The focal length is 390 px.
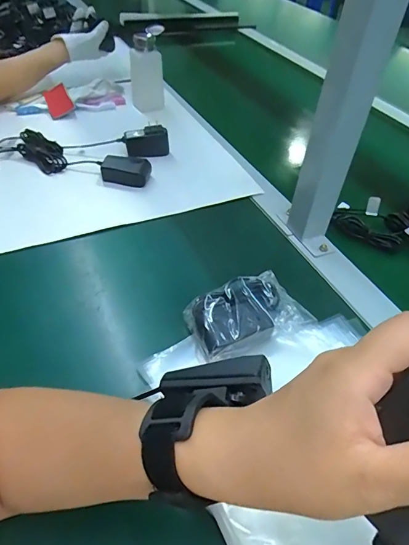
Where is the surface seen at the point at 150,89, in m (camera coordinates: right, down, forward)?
(-0.109, -0.369, 0.777)

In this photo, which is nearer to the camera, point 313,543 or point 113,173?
point 313,543

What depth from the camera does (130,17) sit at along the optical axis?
121.7cm

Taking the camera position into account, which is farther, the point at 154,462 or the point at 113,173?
the point at 113,173

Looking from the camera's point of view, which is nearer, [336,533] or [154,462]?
[154,462]

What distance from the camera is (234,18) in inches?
51.35

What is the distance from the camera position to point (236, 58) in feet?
4.687

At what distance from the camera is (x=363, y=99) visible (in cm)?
40.4

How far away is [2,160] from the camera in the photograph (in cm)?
62.3

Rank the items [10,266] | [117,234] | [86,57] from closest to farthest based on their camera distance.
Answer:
[10,266] → [117,234] → [86,57]

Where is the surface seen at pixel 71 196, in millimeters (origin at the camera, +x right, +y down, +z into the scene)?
(-233, -133, 674)

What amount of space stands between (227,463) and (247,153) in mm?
1793

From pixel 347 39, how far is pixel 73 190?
18.61 inches

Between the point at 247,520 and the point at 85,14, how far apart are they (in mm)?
981

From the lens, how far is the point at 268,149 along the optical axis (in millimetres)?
1802

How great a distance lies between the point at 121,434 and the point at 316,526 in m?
0.166

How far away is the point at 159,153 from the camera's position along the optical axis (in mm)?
668

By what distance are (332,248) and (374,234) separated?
8.0 cm

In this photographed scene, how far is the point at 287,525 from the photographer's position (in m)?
0.290

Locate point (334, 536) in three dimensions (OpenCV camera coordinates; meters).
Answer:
(0.096, 0.195, 0.285)

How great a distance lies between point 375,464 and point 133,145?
23.85 inches

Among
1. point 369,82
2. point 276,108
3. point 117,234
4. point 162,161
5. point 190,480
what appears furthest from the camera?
point 276,108

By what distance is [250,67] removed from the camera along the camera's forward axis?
1462 millimetres
